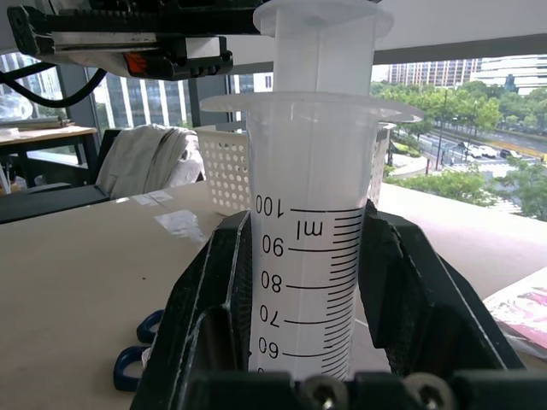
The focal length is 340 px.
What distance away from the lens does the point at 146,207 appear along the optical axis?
0.584 m

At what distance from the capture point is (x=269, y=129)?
0.272 feet

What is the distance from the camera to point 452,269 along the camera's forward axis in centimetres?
6.6

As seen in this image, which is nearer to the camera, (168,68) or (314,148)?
(314,148)

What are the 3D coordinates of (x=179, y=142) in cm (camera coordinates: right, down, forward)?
(-22.4, -16.0, 87.3)

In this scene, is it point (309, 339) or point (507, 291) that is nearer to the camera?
point (309, 339)

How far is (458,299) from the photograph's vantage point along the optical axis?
62 mm

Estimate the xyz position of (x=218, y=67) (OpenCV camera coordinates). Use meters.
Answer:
(-0.020, -0.056, 0.140)

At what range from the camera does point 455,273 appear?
0.065 metres

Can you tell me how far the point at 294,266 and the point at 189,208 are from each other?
48.9 cm

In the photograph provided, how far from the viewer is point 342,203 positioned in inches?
3.31

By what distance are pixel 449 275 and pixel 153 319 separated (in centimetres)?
27.8

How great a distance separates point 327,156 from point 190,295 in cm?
4.4

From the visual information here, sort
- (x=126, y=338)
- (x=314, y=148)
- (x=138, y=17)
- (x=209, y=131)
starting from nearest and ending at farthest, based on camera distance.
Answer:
(x=314, y=148)
(x=138, y=17)
(x=126, y=338)
(x=209, y=131)

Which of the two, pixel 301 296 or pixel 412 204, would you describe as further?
pixel 412 204

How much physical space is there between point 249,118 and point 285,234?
0.031 meters

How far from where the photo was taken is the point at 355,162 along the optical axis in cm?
8.4

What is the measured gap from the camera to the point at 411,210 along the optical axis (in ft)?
1.625

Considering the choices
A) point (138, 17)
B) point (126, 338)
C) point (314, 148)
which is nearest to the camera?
point (314, 148)

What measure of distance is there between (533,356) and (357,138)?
0.255 metres

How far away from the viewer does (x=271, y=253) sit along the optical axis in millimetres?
89

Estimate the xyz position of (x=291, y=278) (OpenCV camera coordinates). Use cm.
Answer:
(0.6, 1.9, 8.9)
